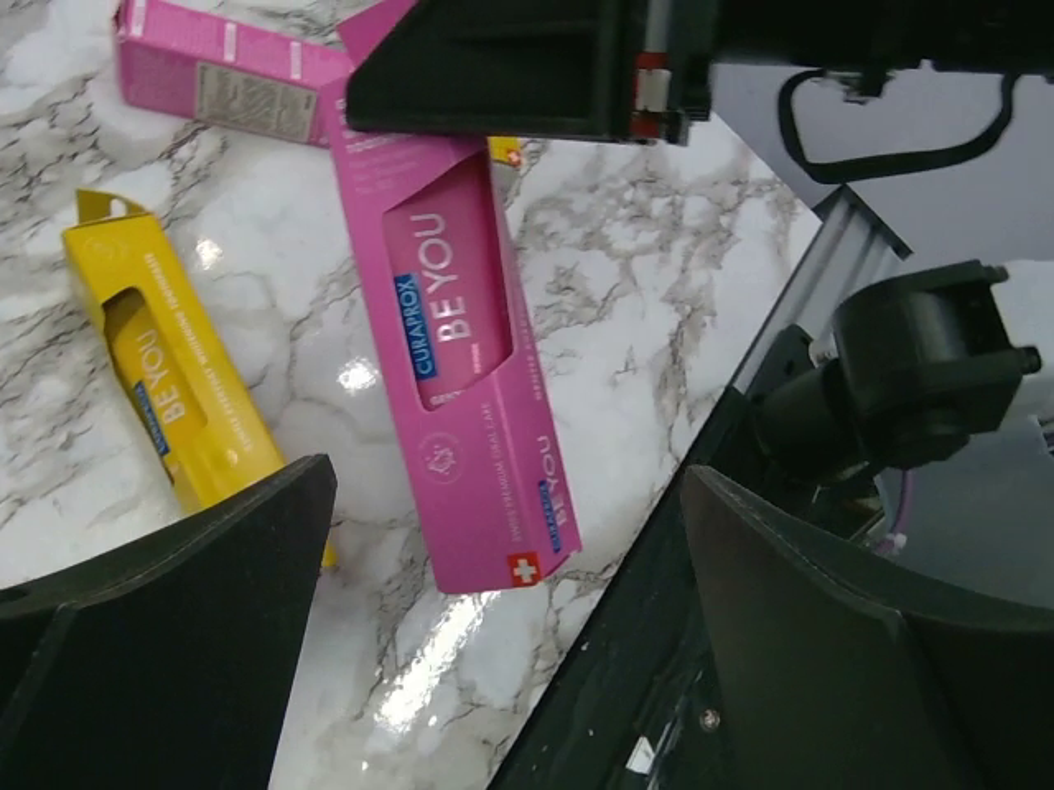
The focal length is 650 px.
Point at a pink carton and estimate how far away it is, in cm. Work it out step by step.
Location: (422, 209)
Edge pixels: (406, 135), (512, 587)
Apparent size = sqrt((512 - 406)**2 + (587 - 135)**2) = 464 px
True size ~ 13.5 cm
Distance = focal length * true size / apparent size = 650 * 13.5 / 464 = 18.9 cm
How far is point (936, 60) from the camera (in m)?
0.153
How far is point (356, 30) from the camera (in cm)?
19.1
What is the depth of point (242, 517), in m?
0.109
